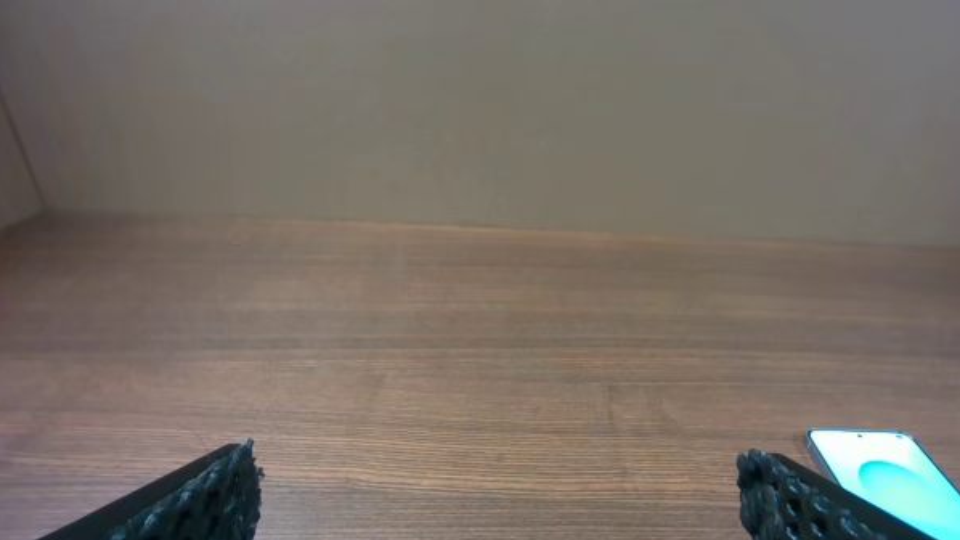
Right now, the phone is 330 millimeters from the gripper tips.
